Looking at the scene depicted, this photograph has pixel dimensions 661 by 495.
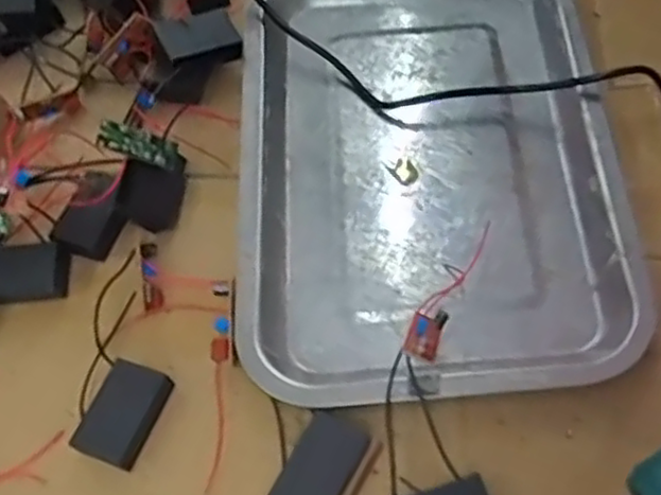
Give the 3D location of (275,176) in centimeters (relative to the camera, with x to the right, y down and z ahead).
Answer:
(-3.2, -4.1, 43.1)

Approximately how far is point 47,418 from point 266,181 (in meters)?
0.17

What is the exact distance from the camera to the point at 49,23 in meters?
0.51

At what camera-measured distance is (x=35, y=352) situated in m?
0.40

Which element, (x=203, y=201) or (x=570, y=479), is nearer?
(x=570, y=479)

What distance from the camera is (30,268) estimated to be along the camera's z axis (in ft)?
1.35

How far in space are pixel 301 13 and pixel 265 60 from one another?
0.147 ft

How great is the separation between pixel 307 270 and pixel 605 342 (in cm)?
16.2

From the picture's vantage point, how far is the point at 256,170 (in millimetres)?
428

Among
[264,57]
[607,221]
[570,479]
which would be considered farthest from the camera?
[264,57]

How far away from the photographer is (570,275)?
386 millimetres

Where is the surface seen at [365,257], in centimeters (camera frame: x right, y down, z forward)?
(2.0, 0.5, 40.7)

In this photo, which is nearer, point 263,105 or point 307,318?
point 307,318

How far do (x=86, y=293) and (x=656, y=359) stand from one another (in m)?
0.31

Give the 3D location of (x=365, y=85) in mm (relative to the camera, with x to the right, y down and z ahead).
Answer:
(23, -104, 468)

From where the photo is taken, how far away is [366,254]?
408 millimetres

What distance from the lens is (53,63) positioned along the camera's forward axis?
0.49 metres

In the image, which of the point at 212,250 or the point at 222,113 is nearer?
the point at 212,250

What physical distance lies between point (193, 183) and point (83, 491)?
18.1 cm

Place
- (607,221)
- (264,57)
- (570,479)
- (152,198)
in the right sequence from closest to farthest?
(570,479)
(607,221)
(152,198)
(264,57)

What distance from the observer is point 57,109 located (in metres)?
0.47

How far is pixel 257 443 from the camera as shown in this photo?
0.36 meters

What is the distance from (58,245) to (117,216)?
0.04 m
